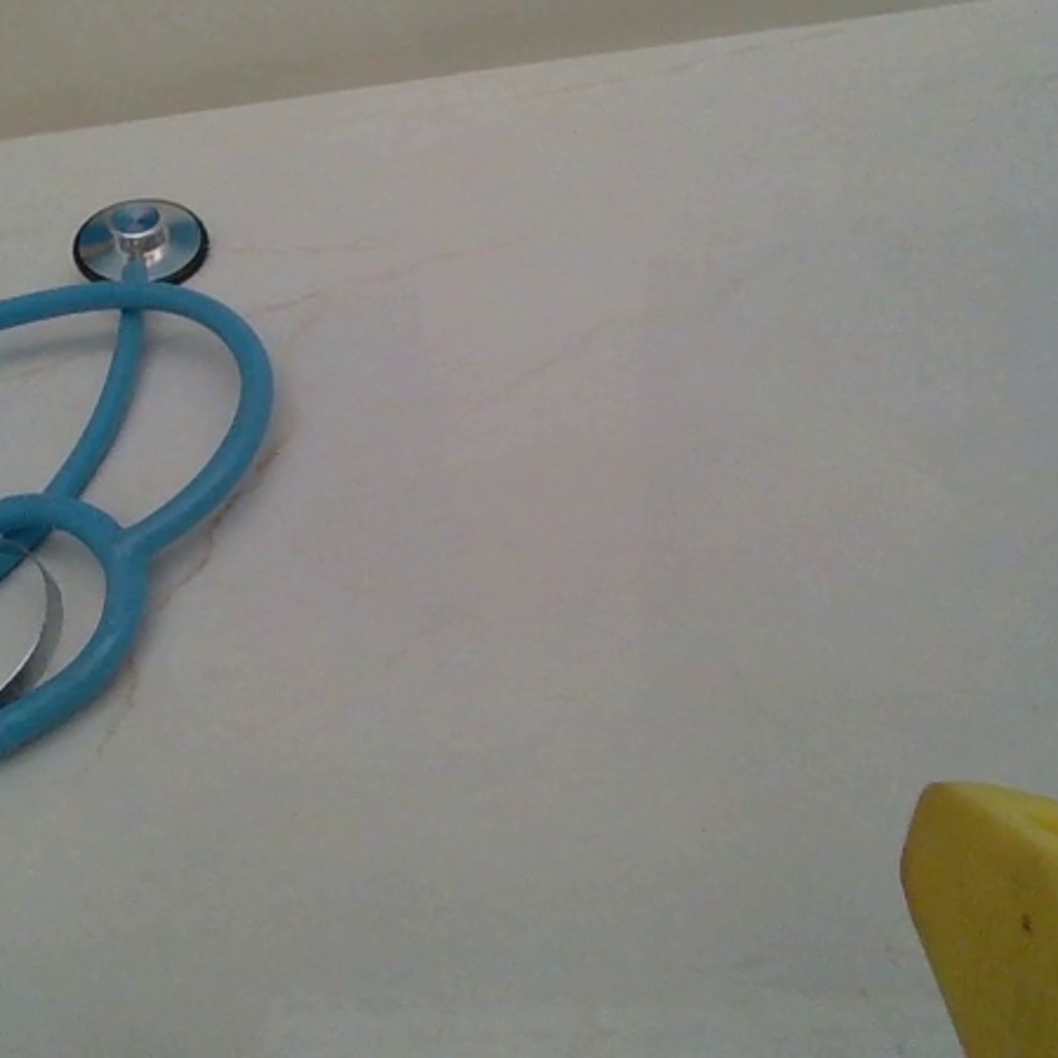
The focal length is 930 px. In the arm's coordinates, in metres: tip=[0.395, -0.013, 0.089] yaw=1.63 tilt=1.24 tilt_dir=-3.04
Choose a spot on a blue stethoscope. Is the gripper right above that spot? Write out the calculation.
Blue stethoscope: pixel (140, 246)
Where the gripper would land: (499, 1043)
Gap right in the picture ≈ -0.106 m
Gap up in the picture ≈ 0.241 m
Picture right, in the arm's axes = (cos(yaw), sin(yaw)) = (cos(1.63), sin(1.63)) = (-0.059, 0.998)
Picture up, in the arm's axes = (-sin(yaw), cos(yaw)) = (-0.998, -0.059)
Move = gap right × picture right + gap up × picture up = -0.106 × (-0.059, 0.998) + 0.241 × (-0.998, -0.059) = (-0.234, -0.120) m
Target = tip + move = (0.395, -0.013) + (-0.234, -0.120) = (0.161, -0.133) m
Distance to move = √((-0.234)² + (-0.120)²) = 0.263 m
Lined up (within 0.02 m)? 0.263 ≥ 0.02, so no
